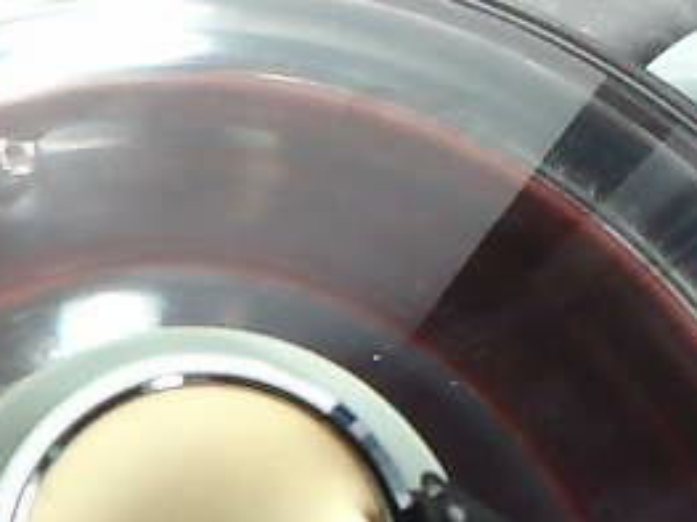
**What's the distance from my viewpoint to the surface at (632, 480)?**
23.0cm

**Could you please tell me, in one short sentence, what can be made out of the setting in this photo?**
The view is too close up to show the setting clearly, as a shiny, curved, see-through surface fills most of it.

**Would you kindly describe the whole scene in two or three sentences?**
This is a close-up of a glossy, transparent, curved surface that looks like a glass lid, with reddish bands curving across it. Near the bottom is a round, pale gold piece with a shiny silver rim around it. Bright reflections show on the left, while the right side is much darker.

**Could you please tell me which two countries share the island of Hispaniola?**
Haiti and the Dominican Republic

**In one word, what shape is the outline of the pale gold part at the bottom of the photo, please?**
Round

